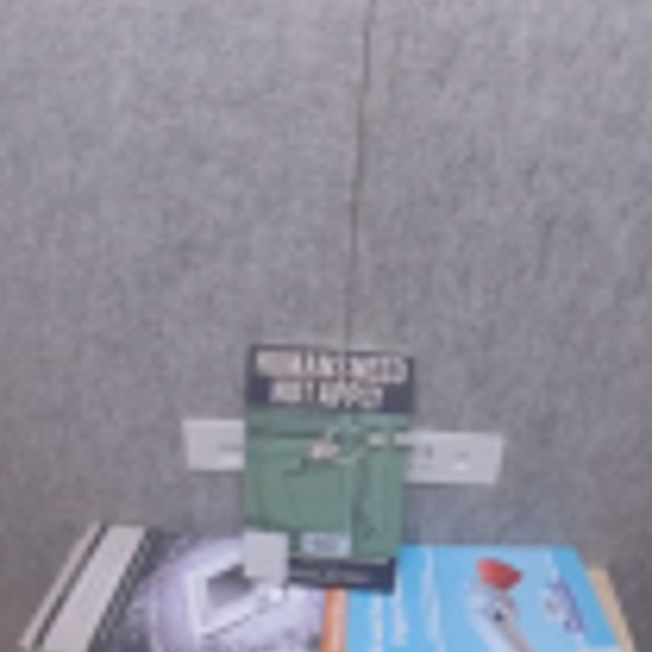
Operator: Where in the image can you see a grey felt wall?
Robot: [617, 178]
